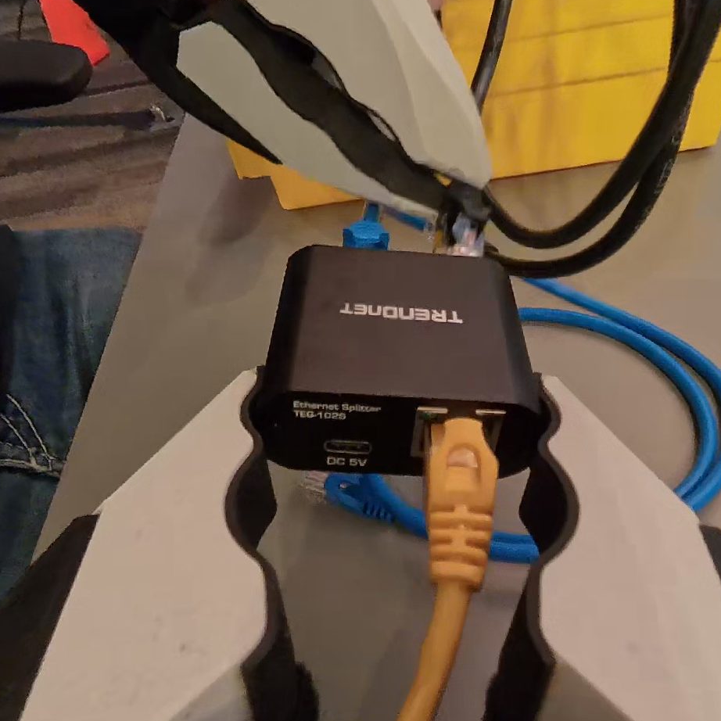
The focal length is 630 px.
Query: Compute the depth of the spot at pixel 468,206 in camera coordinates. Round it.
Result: 18 cm
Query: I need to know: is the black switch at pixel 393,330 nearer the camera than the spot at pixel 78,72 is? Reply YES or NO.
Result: YES
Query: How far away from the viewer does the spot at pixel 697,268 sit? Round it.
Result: 31 cm
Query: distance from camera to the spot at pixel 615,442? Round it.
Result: 10 cm
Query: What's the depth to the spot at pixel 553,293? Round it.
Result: 31 cm
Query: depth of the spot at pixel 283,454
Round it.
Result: 12 cm
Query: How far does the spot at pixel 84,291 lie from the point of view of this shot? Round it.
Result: 41 cm
